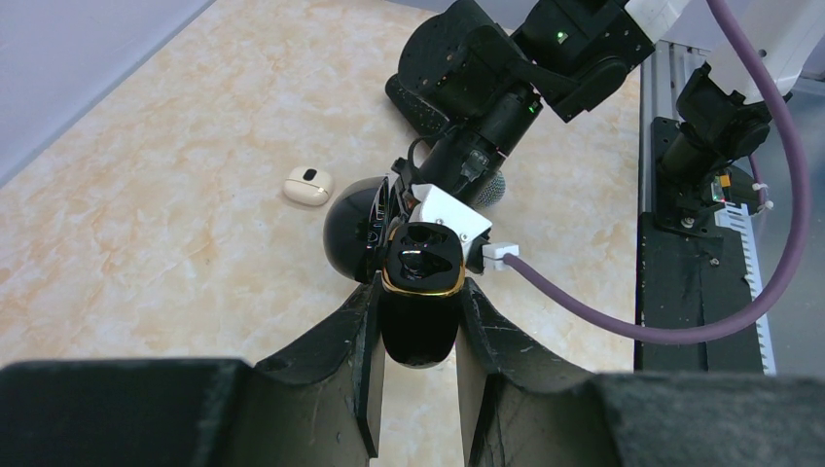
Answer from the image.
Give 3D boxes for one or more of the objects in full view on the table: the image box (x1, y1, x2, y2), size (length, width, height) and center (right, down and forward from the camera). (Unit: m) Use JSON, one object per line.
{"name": "white computer mouse", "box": [284, 166, 334, 206], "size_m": [0.051, 0.038, 0.024], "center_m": [-0.116, -0.050, 0.481]}

